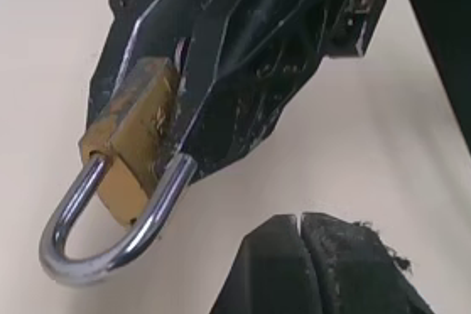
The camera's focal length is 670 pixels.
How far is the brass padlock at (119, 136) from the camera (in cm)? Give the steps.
Real span ≈ 1.1 cm
Endpoints: (87, 130), (159, 144)
Span in the image = √((159 - 87)² + (144 - 130)²) = 73 px
Distance from the camera = focal length × real span / span in the image = 670 × 1.1 / 73 = 10.1 cm
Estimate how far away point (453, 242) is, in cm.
25.6
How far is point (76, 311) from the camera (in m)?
0.21
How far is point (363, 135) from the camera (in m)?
0.30
